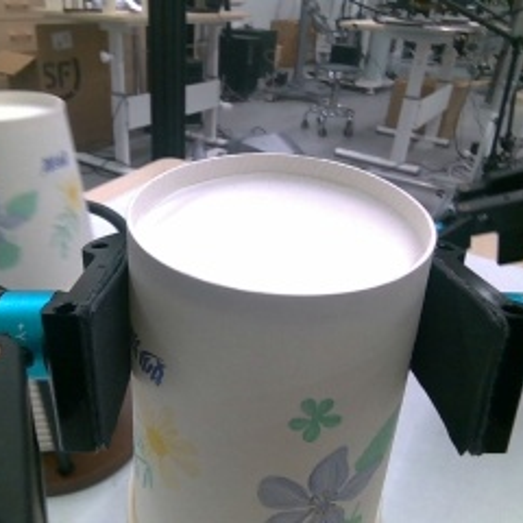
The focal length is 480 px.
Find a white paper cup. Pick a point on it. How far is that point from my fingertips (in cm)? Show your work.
Where the fingertips would meet: pixel (264, 292), depth ~ 11.4 cm
White paper cup: pixel (280, 245), depth ~ 8.5 cm
Ahead = object depth - fingertip depth = 8.5 - 11.4 = -2.9 cm
Right of the fingertips ~ 0.0 cm
Down from the fingertips ~ -1.0 cm
Distance = sqrt(ahead**2 + right**2 + down**2) = sqrt((-2.9)**2 + 0.0**2 + (-1.0)**2) = 3.1 cm
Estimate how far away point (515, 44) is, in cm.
145.1
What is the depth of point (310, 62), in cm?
466.5
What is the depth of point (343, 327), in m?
0.072
